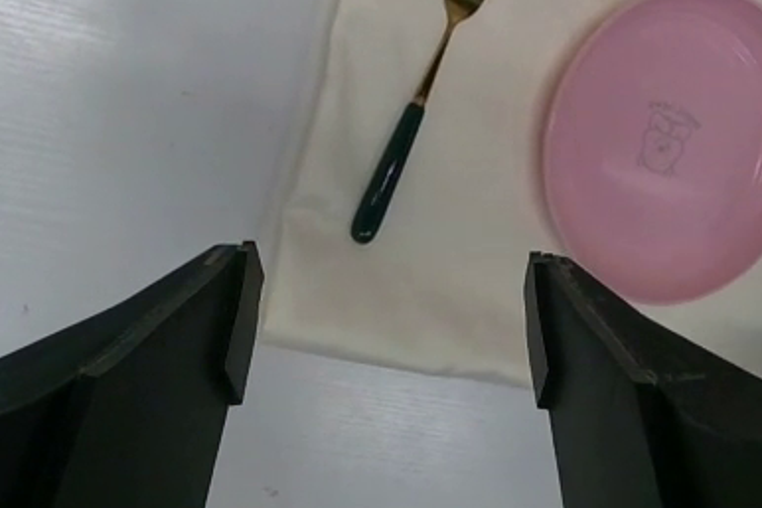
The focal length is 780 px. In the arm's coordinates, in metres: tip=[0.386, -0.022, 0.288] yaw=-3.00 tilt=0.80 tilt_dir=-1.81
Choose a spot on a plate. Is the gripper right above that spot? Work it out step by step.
Plate: at (680, 125)
Where the gripper would land: (219, 135)
Offset right in the picture: about 0.286 m
Offset up in the picture: about 0.000 m
Picture right, in the arm's axes = (cos(yaw), sin(yaw)) = (cos(-3.00), sin(-3.00)) = (-0.990, -0.141)
Picture up, in the arm's axes = (-sin(yaw), cos(yaw)) = (0.141, -0.990)
Move = offset right * picture right + offset up * picture up = 0.286 * (-0.990, -0.141) + 0.000 * (0.141, -0.990) = (-0.283, -0.040) m
Goal = tip + move = (0.386, -0.022) + (-0.283, -0.040) = (0.103, -0.062) m
Distance to move = sqrt((-0.283)^2 + (-0.040)^2) = 0.286 m
Lined up (within 0.02 m)? 0.286 >= 0.02, so no
